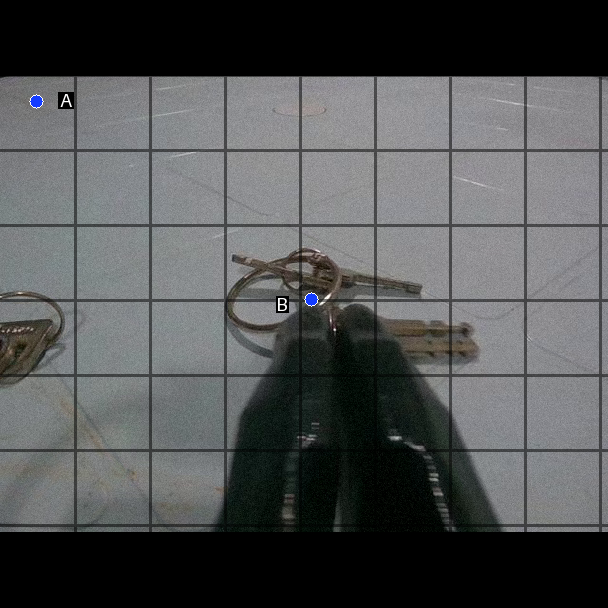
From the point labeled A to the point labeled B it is 0.40 m.
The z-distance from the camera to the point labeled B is 0.14 m.
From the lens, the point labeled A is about 0.38 m away.
